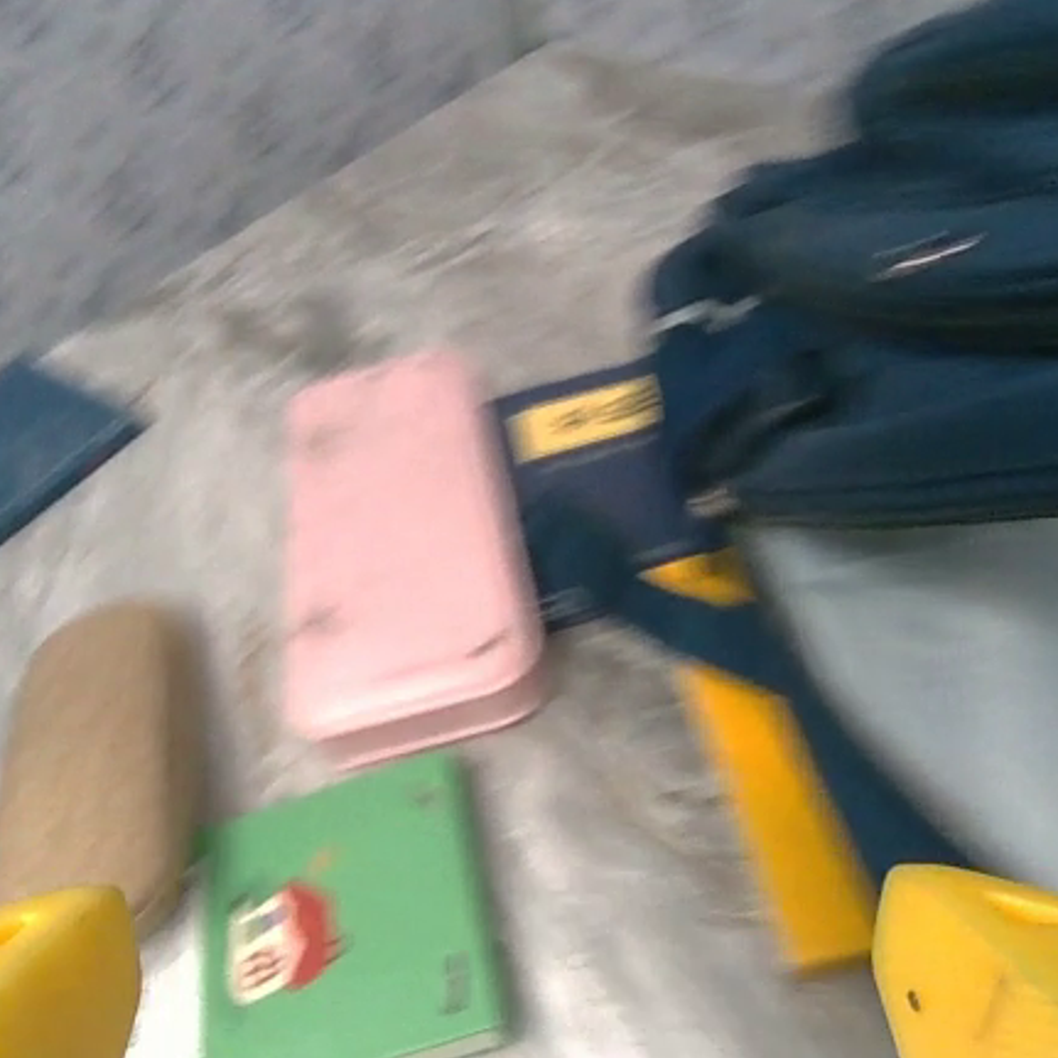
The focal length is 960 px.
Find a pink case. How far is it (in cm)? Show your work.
Pixel: (416, 632)
Endpoints: (286, 582), (516, 531)
Span in the image = sqrt((516 - 286)^2 + (582 - 531)^2) = 236 px
Physical span: about 9.1 cm
Depth = focal length * physical span / span in the image = 960 * 9.1 / 236 = 37.0 cm
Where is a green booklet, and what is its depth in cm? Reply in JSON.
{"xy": [327, 956], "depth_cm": 28.3}
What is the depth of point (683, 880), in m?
0.291
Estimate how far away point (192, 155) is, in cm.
65.8
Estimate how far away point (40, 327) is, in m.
0.640
